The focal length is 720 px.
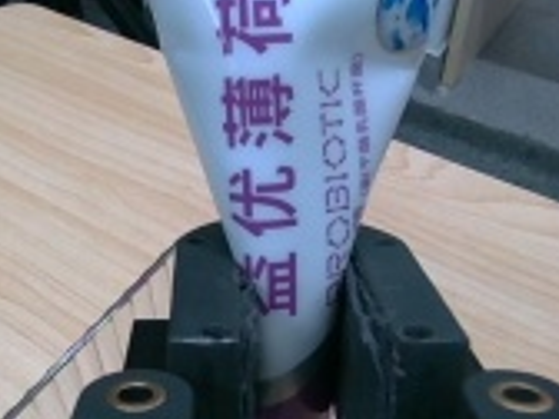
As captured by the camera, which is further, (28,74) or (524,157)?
(524,157)

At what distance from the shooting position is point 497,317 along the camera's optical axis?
0.993 feet

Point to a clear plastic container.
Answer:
(74, 357)

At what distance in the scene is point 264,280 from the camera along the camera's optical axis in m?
0.088

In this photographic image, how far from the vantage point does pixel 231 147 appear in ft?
0.269

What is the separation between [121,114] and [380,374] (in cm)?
33.8

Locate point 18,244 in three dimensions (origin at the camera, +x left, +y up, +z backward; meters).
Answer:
(0.120, -0.016, -0.321)

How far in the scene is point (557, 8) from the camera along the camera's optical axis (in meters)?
1.687

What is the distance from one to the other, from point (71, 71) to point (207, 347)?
379mm

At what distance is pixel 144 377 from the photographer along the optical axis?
2.84 inches

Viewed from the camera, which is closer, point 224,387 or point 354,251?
point 224,387

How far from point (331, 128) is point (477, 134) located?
1329 mm

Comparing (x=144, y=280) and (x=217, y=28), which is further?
(x=144, y=280)

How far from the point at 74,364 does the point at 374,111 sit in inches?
3.82

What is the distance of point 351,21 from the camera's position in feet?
0.253

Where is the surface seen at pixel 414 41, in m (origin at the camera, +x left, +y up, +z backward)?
(-0.015, 0.019, -0.083)

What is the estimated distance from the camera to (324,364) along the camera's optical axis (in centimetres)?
9.4

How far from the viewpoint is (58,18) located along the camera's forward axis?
1.532ft
